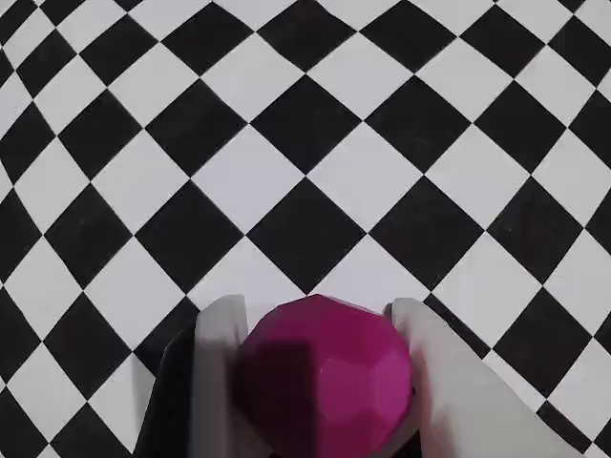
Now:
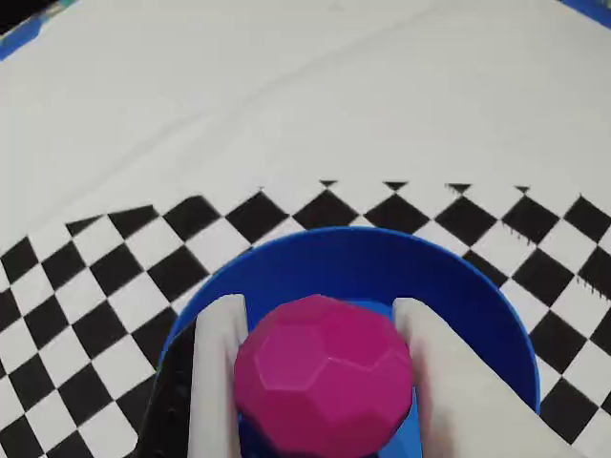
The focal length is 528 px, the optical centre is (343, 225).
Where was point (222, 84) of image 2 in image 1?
out of view
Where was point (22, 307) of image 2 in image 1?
out of view
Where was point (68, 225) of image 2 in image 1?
out of view
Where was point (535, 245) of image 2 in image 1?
out of view
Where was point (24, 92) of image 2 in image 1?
out of view
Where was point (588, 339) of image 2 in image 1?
out of view
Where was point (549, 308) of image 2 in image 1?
out of view
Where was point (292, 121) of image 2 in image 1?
out of view
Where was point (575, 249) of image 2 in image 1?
out of view
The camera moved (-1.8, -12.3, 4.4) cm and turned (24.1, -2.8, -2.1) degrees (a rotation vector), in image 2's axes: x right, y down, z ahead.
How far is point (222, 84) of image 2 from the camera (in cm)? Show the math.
Same point in image 1: out of view, so can't triangulate
Depth by eye ≈ 26.8 cm
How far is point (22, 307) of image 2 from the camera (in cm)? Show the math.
Same point in image 1: out of view, so can't triangulate
Depth by eye ≈ 18.2 cm
